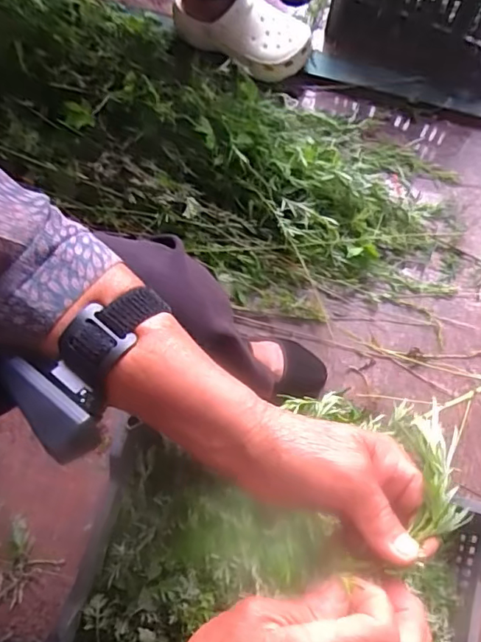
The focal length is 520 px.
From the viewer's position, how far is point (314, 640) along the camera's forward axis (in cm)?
22.3

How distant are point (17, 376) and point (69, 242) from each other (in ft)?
0.278

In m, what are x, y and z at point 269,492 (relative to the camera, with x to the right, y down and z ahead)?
(0.017, 0.101, 0.284)

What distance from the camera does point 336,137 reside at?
3.118 ft

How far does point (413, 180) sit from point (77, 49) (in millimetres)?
582

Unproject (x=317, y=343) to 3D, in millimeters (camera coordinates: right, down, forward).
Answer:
(130, 50, 863)

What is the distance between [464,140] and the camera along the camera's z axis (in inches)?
39.30

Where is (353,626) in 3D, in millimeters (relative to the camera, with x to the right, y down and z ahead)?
(55, 149, 227)

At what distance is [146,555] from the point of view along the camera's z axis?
25.12 inches

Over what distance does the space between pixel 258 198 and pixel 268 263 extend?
100mm

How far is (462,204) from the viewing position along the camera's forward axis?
0.944 m

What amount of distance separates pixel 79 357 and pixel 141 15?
2.740 ft

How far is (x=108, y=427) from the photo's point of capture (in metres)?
0.803

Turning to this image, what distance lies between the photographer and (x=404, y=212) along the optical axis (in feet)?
2.964

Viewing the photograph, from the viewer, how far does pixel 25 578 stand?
2.371ft

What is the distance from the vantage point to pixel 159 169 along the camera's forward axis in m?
0.894
